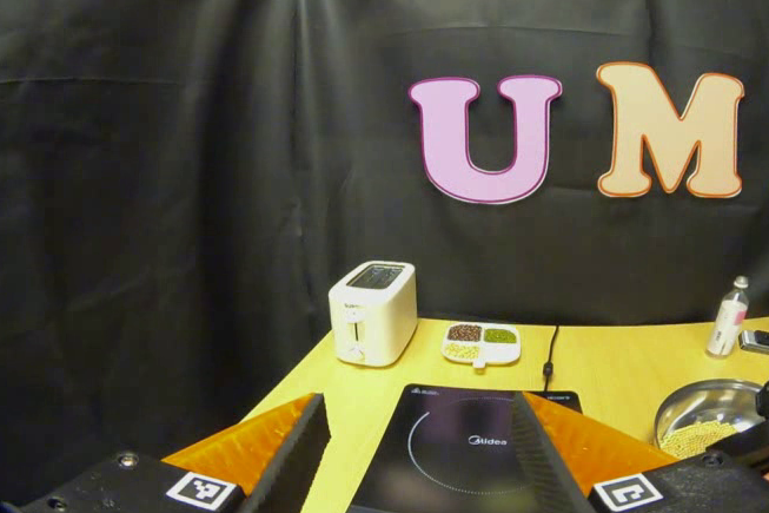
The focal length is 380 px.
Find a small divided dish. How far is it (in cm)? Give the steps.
Location: (481, 341)
Edges: (442, 345), (521, 345)
Size in the image = 521 - 442 = 79 px
Real size ≈ 16.0 cm
Distance = focal length * real size / size in the image = 380 * 16.0 / 79 = 77.0 cm
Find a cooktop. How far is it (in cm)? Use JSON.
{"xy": [445, 474], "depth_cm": 34.8}
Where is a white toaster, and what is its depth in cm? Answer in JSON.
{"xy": [372, 311], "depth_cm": 62.3}
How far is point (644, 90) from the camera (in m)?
0.627
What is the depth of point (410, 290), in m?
0.752
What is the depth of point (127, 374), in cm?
44.4
